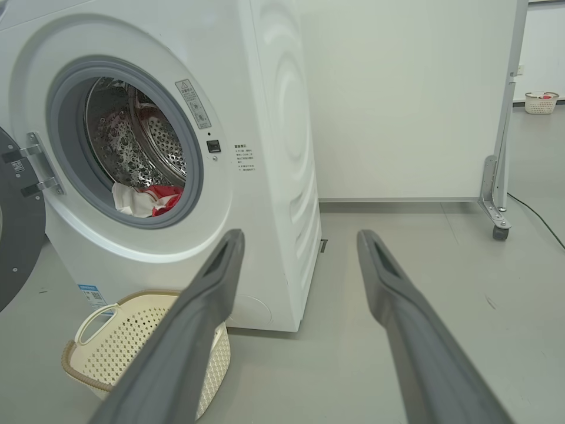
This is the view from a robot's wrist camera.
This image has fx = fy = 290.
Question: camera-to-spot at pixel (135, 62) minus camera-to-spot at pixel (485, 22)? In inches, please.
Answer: -12.8 inches

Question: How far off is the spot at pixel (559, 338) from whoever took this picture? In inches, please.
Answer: 23.1 inches

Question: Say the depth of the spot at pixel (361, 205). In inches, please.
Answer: 50.5 inches

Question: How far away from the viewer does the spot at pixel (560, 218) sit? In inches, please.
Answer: 39.5 inches

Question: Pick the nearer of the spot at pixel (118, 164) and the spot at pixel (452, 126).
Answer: the spot at pixel (118, 164)

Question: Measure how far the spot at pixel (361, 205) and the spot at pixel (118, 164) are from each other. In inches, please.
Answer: 36.6 inches

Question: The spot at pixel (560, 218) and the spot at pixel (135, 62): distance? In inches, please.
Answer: 53.7 inches

